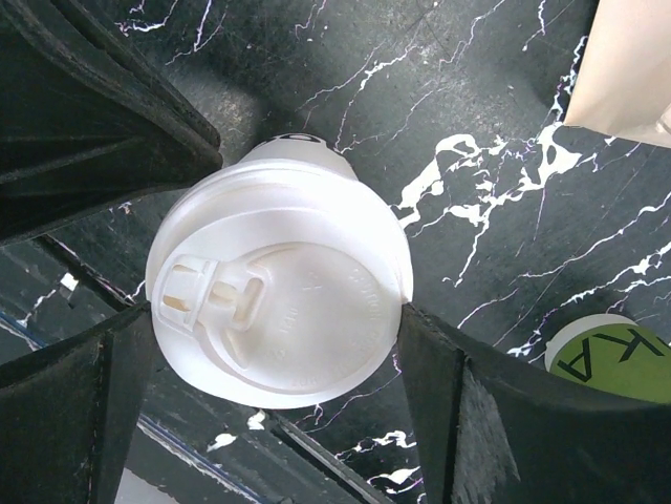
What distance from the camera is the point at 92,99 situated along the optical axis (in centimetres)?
10.7

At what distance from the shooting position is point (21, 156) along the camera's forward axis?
4.20 inches

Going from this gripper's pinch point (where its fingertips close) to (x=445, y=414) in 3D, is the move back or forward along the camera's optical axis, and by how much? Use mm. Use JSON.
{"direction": "back", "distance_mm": 44}

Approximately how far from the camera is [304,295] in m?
0.14

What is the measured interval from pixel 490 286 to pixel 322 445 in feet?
0.57

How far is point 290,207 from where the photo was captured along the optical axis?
123 mm

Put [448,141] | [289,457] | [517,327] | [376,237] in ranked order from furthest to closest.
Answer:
1. [289,457]
2. [517,327]
3. [448,141]
4. [376,237]

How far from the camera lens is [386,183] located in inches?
9.88

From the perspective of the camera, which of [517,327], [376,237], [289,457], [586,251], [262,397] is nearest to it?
[376,237]

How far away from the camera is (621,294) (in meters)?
0.29

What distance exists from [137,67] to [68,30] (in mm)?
32

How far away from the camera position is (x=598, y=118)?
215 mm

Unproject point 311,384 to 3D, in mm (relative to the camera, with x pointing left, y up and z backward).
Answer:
(8, -45, -154)

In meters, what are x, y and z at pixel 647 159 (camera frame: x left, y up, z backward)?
(-0.161, 0.048, -0.248)

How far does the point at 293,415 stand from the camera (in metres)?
0.33

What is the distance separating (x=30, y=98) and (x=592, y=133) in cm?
24.7

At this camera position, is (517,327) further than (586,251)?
Yes

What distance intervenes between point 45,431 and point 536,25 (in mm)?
244

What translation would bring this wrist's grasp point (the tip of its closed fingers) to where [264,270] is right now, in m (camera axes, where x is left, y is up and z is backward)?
(0.001, 0.014, 0.015)

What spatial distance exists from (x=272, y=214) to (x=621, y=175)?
214 mm

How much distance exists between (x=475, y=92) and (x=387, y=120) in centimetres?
4.4

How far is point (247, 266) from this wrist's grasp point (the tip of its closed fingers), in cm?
2.3

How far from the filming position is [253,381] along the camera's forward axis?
0.15m

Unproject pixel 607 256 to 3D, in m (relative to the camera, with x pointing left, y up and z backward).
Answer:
(-0.156, -0.003, -0.274)

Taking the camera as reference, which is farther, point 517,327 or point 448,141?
point 517,327

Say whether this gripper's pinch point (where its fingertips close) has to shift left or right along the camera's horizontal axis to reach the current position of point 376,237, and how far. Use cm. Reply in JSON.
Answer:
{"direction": "right", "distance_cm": 3.2}
